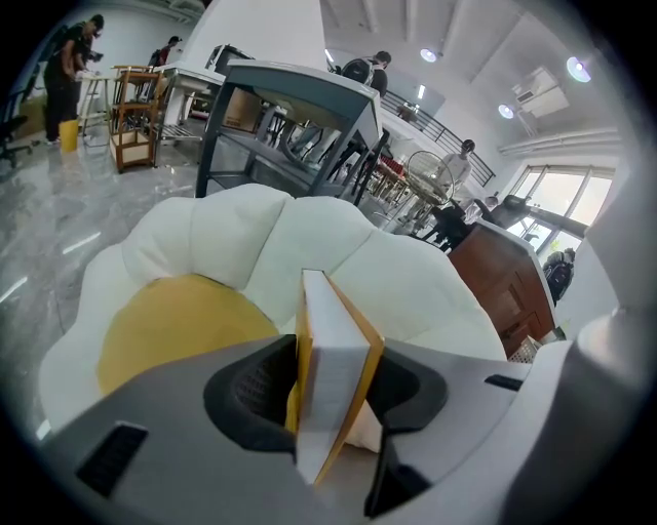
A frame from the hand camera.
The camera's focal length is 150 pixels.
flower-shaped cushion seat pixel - (256, 242)
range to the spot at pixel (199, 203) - 28.9cm.
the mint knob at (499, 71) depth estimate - Not in view.
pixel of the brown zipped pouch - Not in this picture.
